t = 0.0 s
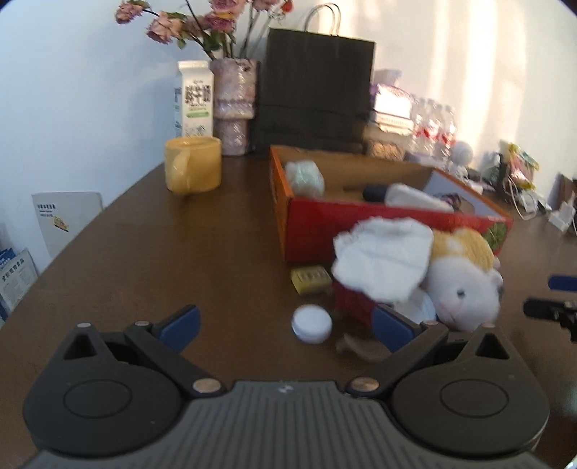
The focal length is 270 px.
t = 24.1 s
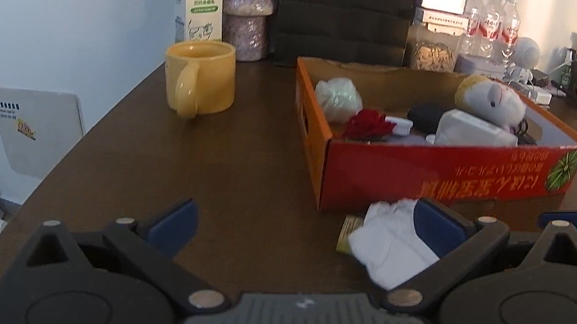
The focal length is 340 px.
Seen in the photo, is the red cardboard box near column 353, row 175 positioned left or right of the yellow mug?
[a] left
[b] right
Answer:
[b]
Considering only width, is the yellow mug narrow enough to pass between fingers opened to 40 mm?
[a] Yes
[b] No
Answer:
[b]
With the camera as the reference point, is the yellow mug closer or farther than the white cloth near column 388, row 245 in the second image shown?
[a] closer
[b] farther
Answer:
[b]
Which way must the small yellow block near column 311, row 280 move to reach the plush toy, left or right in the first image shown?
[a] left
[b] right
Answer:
[b]
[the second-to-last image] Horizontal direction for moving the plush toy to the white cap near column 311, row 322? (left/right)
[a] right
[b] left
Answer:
[b]
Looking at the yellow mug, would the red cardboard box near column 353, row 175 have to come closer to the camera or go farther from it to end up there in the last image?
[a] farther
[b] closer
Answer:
[a]
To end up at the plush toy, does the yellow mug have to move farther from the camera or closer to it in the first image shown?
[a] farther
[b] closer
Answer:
[b]
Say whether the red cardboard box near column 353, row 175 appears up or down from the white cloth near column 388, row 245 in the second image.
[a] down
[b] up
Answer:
[b]
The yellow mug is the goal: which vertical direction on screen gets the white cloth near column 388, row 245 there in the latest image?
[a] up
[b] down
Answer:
[a]
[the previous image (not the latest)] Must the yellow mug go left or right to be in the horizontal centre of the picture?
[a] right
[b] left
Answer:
[a]
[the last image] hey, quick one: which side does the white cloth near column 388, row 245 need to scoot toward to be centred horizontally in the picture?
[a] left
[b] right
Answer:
[a]
